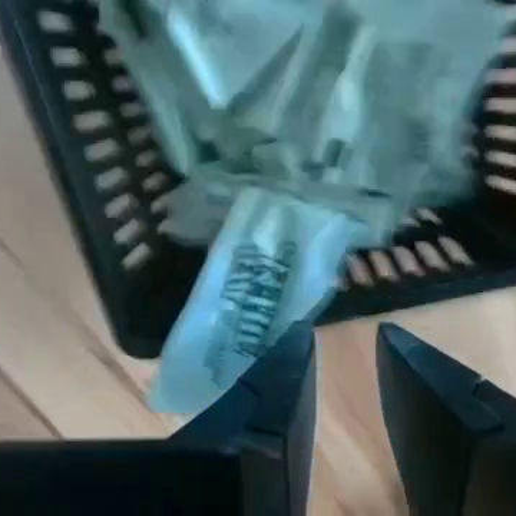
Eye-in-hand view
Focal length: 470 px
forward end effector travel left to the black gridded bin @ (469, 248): 2.8 cm.
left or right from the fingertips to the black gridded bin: Right.
